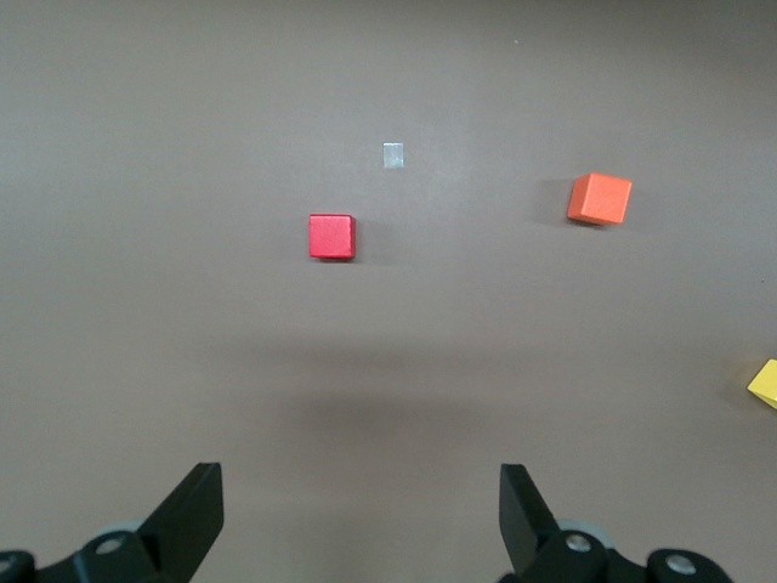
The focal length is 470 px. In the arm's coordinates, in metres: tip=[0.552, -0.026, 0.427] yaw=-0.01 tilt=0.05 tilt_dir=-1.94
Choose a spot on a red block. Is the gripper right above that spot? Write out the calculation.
Red block: pixel (333, 231)
Going straight down, the gripper lands at: (390, 299)
Error right in the picture ≈ -0.062 m
Error up in the picture ≈ 0.085 m
Picture right, in the arm's axes = (cos(yaw), sin(yaw)) = (cos(-0.01), sin(-0.01)) = (1.000, -0.010)
Picture up, in the arm's axes = (-sin(yaw), cos(yaw)) = (0.010, 1.000)
Move = error right × picture right + error up × picture up = -0.062 × (1.000, -0.010) + 0.085 × (0.010, 1.000) = (-0.061, 0.086) m
Goal = tip + move = (0.552, -0.026) + (-0.061, 0.086) = (0.491, 0.060) m
Distance to move = √((-0.061)² + 0.086²) = 0.105 m
Lined up (within 0.02 m)? 0.105 ≥ 0.02, so no
